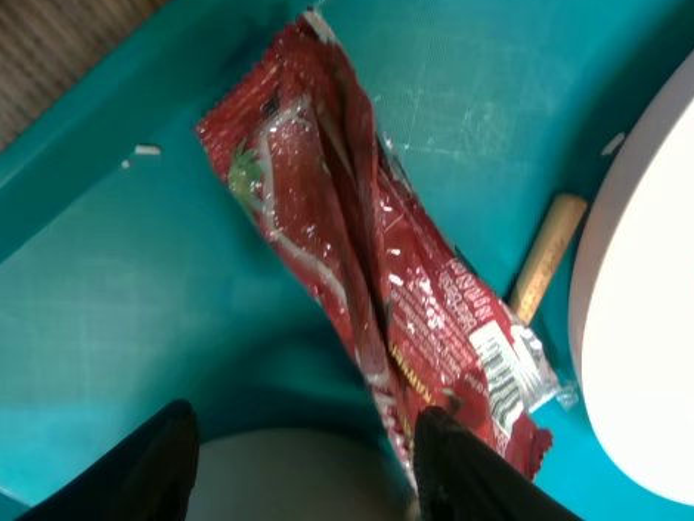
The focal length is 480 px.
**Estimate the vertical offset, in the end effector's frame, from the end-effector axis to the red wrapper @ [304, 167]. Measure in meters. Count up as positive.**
+0.045

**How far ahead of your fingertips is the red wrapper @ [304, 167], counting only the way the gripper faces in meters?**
0.027

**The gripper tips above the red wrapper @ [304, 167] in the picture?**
no

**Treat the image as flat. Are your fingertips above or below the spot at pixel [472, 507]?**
above

